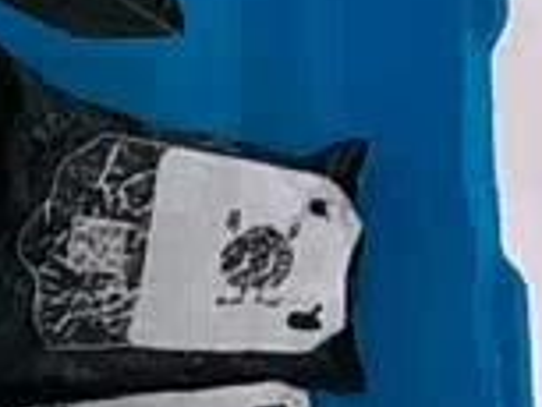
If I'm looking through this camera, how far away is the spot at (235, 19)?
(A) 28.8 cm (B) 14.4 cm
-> A
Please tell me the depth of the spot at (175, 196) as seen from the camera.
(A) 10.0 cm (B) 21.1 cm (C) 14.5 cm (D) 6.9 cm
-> B
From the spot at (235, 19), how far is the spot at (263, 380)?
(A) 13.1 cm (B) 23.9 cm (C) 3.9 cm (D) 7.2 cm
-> A
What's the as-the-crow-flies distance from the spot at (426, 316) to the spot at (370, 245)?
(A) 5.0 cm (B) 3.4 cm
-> B
